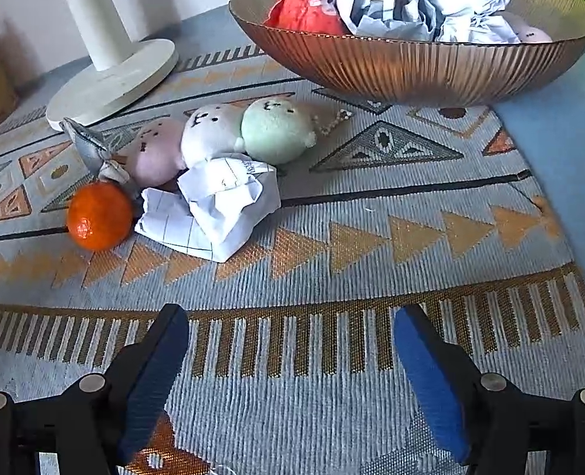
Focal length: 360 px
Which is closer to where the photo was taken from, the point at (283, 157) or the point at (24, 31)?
The point at (283, 157) is closer to the camera.

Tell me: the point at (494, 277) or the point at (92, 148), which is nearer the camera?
The point at (494, 277), it seems.

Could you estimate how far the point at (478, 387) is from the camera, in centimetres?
Looks like 7.3cm.

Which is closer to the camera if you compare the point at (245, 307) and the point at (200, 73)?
The point at (245, 307) is closest.

